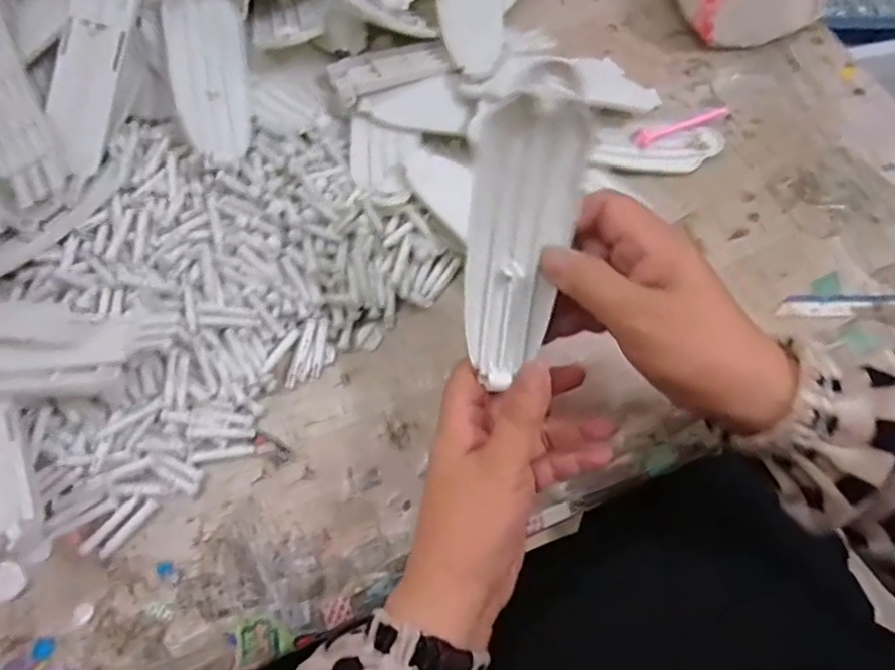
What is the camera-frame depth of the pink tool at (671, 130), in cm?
46.8
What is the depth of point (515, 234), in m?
0.274
